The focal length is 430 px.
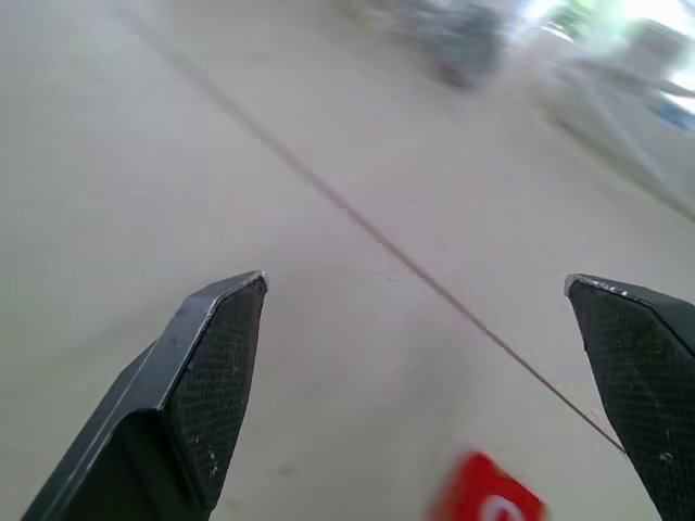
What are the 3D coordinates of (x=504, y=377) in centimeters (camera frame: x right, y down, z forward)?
(6.2, 4.5, 16.3)

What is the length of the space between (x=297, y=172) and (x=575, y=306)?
5.79 inches

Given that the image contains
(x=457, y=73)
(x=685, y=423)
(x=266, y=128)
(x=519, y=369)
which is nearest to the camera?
(x=685, y=423)

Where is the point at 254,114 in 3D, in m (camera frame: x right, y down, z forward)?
(-0.048, -0.078, 0.230)

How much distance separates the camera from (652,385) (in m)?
0.07

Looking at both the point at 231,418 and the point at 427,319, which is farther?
the point at 427,319

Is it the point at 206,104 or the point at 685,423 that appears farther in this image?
the point at 206,104

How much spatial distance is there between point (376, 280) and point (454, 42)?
22.4 cm

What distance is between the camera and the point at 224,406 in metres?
0.07

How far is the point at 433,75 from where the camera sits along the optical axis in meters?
0.30

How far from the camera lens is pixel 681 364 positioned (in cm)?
6.4

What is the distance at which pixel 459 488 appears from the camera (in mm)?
131

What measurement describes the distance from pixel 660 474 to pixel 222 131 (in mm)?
211

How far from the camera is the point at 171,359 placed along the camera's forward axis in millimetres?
63

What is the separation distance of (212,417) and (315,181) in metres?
0.15

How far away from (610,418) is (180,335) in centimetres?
8.2

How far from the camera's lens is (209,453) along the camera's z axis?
0.07 m

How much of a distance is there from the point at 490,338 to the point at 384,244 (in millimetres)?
61

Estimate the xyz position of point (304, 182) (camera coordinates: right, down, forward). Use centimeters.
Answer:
(-1.9, -3.7, 20.8)

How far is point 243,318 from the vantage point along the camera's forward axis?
0.09m

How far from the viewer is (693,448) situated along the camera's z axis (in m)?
0.06

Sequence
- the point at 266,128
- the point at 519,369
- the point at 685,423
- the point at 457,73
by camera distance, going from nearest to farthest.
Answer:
the point at 685,423
the point at 519,369
the point at 266,128
the point at 457,73
